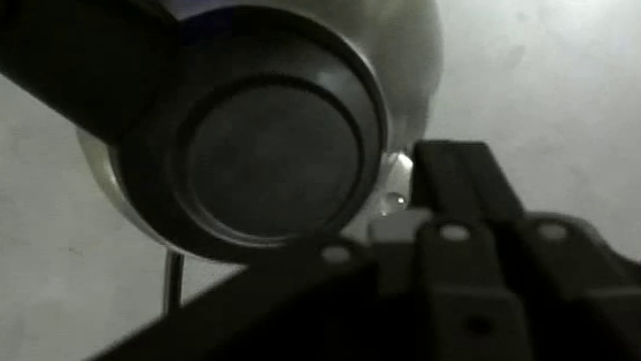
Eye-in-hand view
How far back from the lens is pixel x=163, y=74? Reply in plain English.
The range from the camera to pixel x=163, y=74 is 21.9 cm.
If I'm looking through this camera, how far away is pixel x=329, y=258? Reply in plain English.
Pixel x=329, y=258 sits 12.0 cm from the camera.
I'd like the distance from the camera to pixel x=596, y=66. Reply in plain English.
Seen from the camera, pixel x=596, y=66 lies at a depth of 46.9 cm.
If you measured straight from pixel x=163, y=74 to pixel x=329, y=258 with a ruler, what would you get? Reply in plain English.
The real-world distance between pixel x=163, y=74 and pixel x=329, y=258 is approximately 11.4 cm.
Pixel x=622, y=215 or pixel x=334, y=122: which one is farther away from the camera? Reply in plain English.
Of pixel x=622, y=215 and pixel x=334, y=122, the one with the larger depth is pixel x=622, y=215.
dist pixel x=334, y=122 to pixel x=596, y=66? Reply in plain English.
Between pixel x=334, y=122 and pixel x=596, y=66, the distance is 29.5 cm.
What's the depth of pixel x=8, y=299 in this frame? Reply in plain English.
As far as I can tell, pixel x=8, y=299 is 53.6 cm from the camera.
Kindly provide the distance between pixel x=622, y=215 and pixel x=8, y=299. Reply in plain English.
Measured point to point, pixel x=622, y=215 and pixel x=8, y=299 are 38.0 cm apart.
